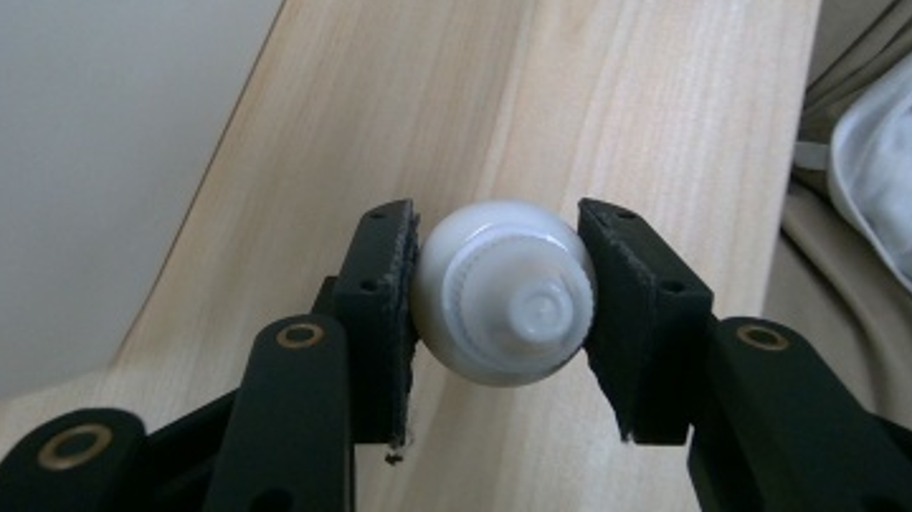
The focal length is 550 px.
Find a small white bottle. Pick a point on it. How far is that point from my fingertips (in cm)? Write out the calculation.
Where the fingertips would meet: at (495, 244), depth ≈ 11.4 cm
Small white bottle: at (502, 310), depth ≈ 8.0 cm
Ahead = object depth - fingertip depth = 8.0 - 11.4 = -3.4 cm
Right of the fingertips ≈ -0.2 cm
Down from the fingertips ≈ 0.7 cm
Straight-line distance = sqrt(ahead^2 + right^2 + down^2) = sqrt((-3.4)^2 + (-0.2)^2 + 0.7^2) = 3.5 cm
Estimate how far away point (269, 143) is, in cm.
15.5
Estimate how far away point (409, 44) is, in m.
0.160
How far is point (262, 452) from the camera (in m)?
0.051
